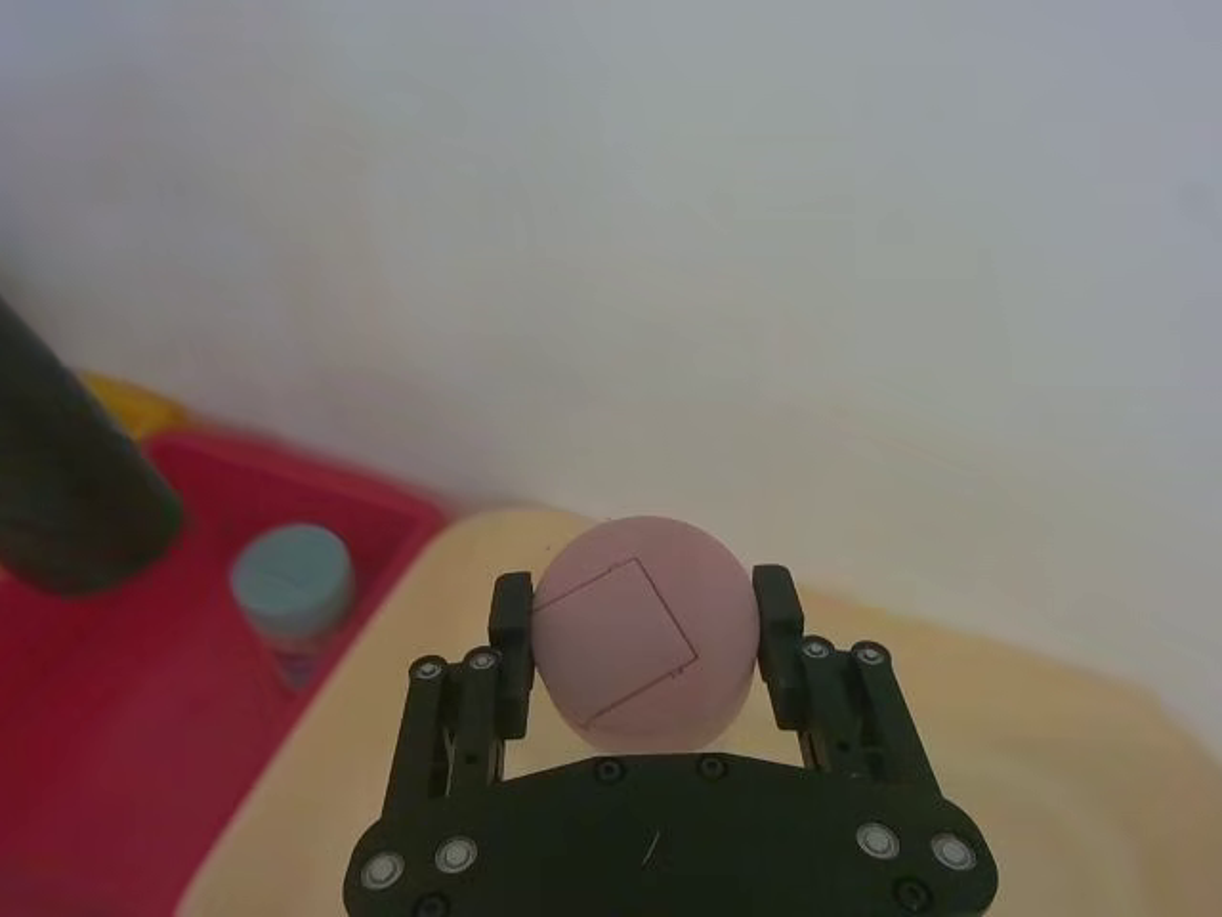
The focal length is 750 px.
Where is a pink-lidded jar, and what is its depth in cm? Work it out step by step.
Pixel: (640, 677)
Edges: (533, 635), (757, 635)
Apparent span = 757 − 533 = 224 px
Real span ≈ 4.9 cm
Distance from the camera = focal length × real span ÷ apparent span = 750 × 4.9 ÷ 224 = 16.4 cm
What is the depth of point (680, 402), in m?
0.30
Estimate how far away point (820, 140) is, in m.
0.22
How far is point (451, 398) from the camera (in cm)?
36.0
